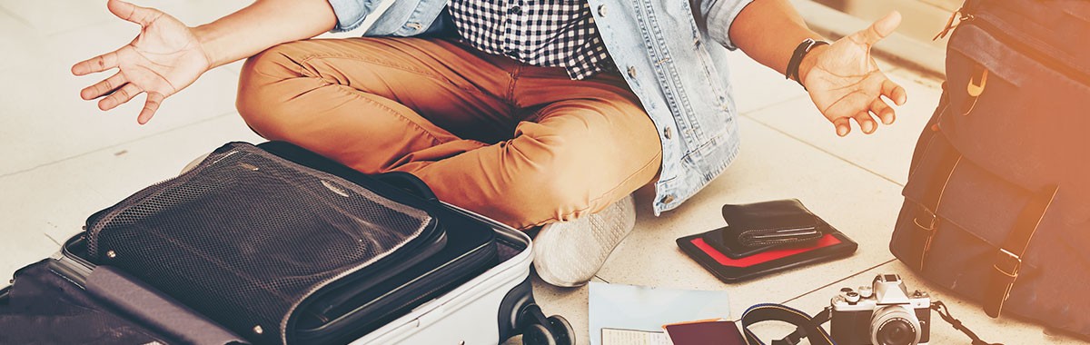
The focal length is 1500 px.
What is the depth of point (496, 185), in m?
2.074
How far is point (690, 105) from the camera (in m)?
2.239
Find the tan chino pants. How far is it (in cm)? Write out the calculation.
Position in the image: (457, 123)
Edges: (241, 77), (659, 162)
Span in pixels = √((659 - 241)² + (162 - 77)²) = 427 px
Actual span ≈ 62.8 cm
Depth = focal length · actual span / span in pixels = 1500 · 62.8 / 427 = 220.6 cm
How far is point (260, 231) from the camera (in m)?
1.843
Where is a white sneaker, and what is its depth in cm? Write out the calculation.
Position in the image: (581, 244)
Edges: (538, 273), (634, 208)
Span in pixels = √((634 - 538)² + (273 - 208)²) = 116 px
Actual span ≈ 16.8 cm
Depth = focal length · actual span / span in pixels = 1500 · 16.8 / 116 = 217.2 cm
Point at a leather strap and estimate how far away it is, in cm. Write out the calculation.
Position in the image: (1015, 251)
Edges: (987, 315), (1045, 187)
Span in pixels = √((1045 - 987)² + (315 - 187)²) = 141 px
Actual span ≈ 18.7 cm
Depth = focal length · actual span / span in pixels = 1500 · 18.7 / 141 = 198.9 cm
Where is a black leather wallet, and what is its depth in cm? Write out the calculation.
Position in the image: (765, 228)
Edges: (703, 236), (827, 224)
Span in pixels = √((827 - 703)² + (236 - 224)²) = 125 px
Actual span ≈ 18.6 cm
Depth = focal length · actual span / span in pixels = 1500 · 18.6 / 125 = 223.2 cm
